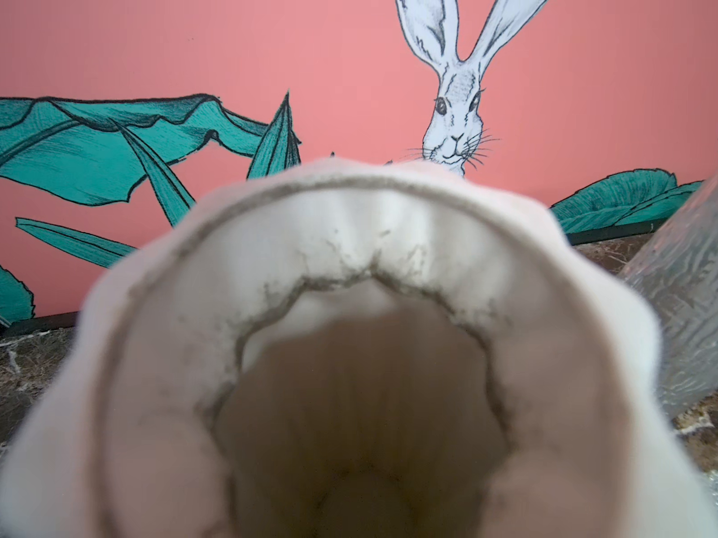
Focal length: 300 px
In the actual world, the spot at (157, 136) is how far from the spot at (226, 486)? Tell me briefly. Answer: Best guess: 290 millimeters.
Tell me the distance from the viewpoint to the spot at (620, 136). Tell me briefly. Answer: Looks like 346 millimeters.
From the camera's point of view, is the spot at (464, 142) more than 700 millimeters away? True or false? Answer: false
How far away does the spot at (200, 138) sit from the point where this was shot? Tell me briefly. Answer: Roughly 270 millimeters from the viewpoint.
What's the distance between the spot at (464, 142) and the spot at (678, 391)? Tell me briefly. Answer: Close to 253 millimeters.
